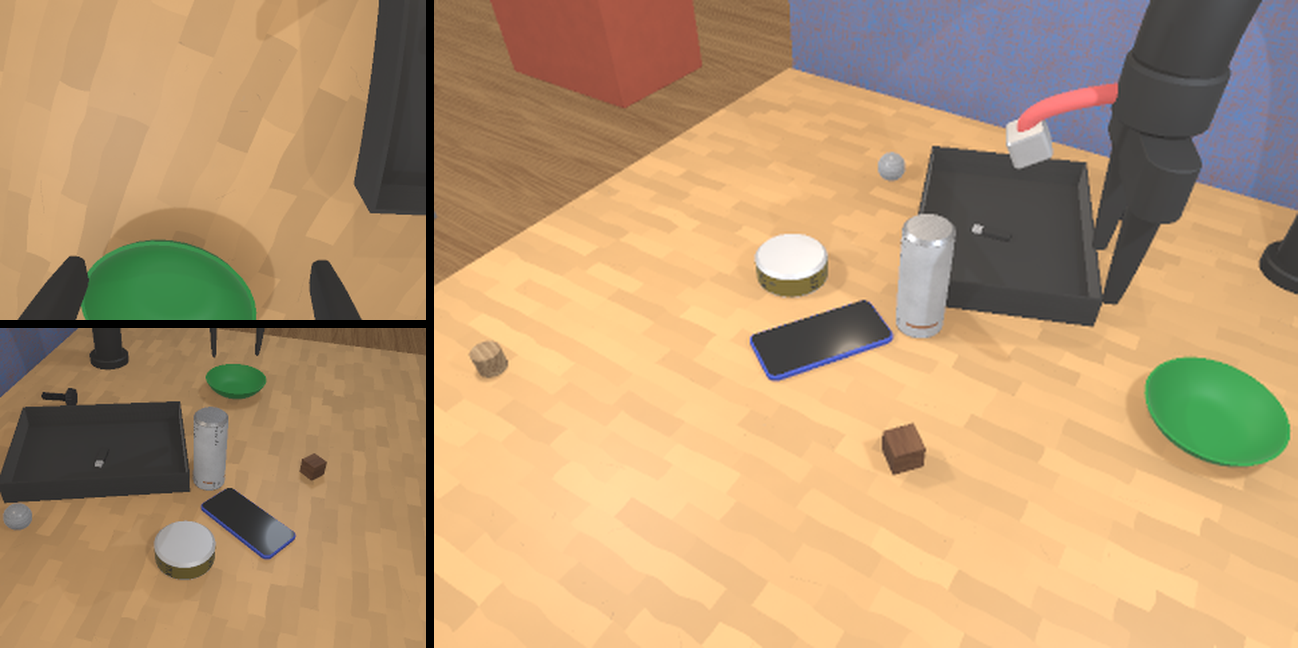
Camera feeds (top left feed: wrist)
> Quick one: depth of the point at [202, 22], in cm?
24.0 centimeters
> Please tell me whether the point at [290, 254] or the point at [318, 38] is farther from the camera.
The point at [290, 254]
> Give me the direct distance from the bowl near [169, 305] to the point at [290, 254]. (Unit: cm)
10.6 centimeters
